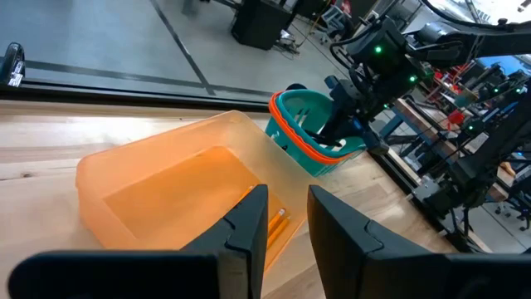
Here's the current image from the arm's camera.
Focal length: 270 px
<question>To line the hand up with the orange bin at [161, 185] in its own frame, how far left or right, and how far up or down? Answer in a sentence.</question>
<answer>The sideways and vertical offset from the gripper's axis to the orange bin at [161, 185] is 0.142m to the left and 0.098m down.</answer>
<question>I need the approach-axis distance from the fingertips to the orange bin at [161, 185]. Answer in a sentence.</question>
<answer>Depth-wise, along the approach, the orange bin at [161, 185] lies in front of the fingers by 0.202m.</answer>
